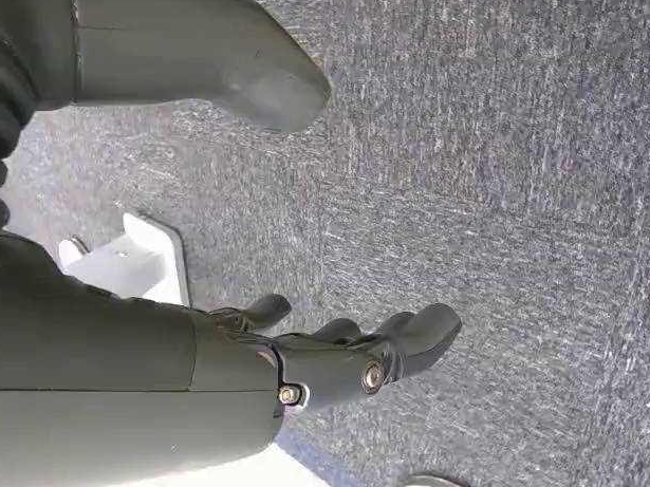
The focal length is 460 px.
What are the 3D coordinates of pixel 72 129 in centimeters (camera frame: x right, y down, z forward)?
(-67.8, -30.7, 123.2)

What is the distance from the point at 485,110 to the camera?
0.500m

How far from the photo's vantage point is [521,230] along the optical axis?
20.28 inches

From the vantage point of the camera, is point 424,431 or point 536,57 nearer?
point 536,57

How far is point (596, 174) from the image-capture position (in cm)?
44.6

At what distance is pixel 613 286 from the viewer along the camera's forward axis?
46.8cm

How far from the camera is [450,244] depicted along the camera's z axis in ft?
1.912

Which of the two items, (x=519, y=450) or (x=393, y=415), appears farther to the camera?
(x=393, y=415)

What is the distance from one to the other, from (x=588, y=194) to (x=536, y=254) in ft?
0.286

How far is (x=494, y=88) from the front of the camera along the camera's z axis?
1.594ft

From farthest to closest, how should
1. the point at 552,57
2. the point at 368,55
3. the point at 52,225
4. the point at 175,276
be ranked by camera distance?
the point at 52,225 > the point at 175,276 > the point at 368,55 > the point at 552,57

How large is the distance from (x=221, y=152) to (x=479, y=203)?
494 mm

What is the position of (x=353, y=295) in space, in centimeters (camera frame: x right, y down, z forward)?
(4.6, 8.3, 73.4)

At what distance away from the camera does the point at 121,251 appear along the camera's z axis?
1.108m

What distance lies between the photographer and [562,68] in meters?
0.436

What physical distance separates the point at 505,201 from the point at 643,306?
174mm

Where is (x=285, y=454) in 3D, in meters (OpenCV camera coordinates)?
(-0.090, 0.488, 1.052)

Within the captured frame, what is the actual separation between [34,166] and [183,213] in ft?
2.780

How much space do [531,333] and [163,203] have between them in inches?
32.38

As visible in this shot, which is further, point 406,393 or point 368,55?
point 406,393

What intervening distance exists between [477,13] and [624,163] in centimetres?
21.2

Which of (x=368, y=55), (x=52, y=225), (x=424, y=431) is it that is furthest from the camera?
(x=52, y=225)

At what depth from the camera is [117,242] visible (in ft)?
3.767
